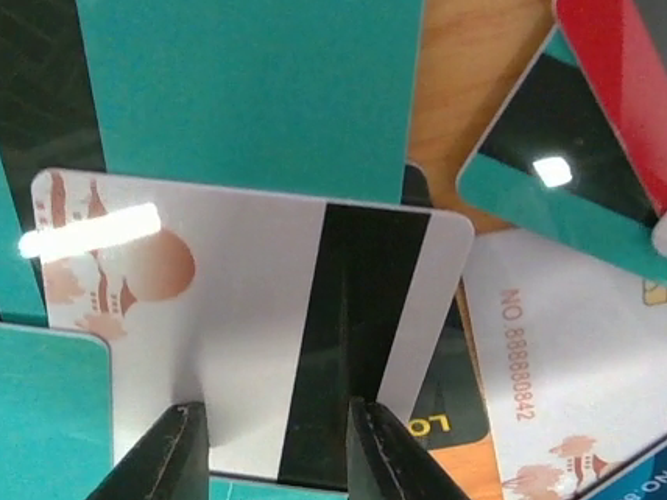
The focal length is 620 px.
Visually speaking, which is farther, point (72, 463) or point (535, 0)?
point (72, 463)

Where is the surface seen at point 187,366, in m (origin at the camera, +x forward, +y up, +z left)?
(0.089, -0.017, 0.021)

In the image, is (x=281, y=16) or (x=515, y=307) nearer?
(x=281, y=16)

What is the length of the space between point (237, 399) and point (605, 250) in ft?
0.18

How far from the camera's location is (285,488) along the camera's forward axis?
10.5 centimetres

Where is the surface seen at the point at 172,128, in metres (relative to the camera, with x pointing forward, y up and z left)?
(0.068, 0.014, 0.018)

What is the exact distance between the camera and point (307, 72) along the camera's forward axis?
0.213ft

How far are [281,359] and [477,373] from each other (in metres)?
0.03

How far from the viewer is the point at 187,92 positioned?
6.6cm

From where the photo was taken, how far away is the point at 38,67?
6.3cm

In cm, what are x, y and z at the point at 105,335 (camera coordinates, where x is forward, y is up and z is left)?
(8.5, -1.2, 3.2)

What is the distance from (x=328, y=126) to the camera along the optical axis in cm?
6.9

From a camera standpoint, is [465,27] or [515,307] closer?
[465,27]

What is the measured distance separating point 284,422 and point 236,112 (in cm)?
5.2

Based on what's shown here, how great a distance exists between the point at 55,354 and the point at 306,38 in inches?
2.28

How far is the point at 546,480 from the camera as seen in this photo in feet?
0.36

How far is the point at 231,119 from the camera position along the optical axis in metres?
0.07

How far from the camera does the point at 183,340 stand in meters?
0.09

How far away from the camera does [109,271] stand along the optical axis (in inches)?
3.12
